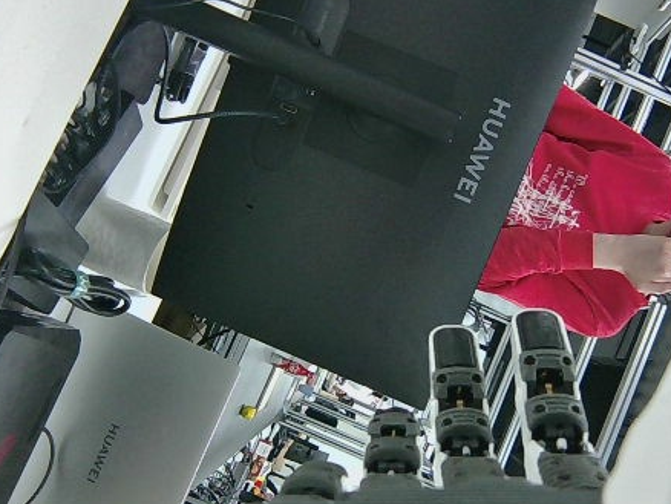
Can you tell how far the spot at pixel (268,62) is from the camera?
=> 63.9 centimeters
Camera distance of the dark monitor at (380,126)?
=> 69.4 centimeters
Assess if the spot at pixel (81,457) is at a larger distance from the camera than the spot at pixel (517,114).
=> Yes
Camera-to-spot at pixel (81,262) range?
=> 76.6 centimeters
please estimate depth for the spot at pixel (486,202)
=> 67.7 centimeters
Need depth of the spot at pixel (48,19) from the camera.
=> 45.6 centimeters
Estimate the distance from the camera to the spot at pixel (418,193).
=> 68.8 centimeters
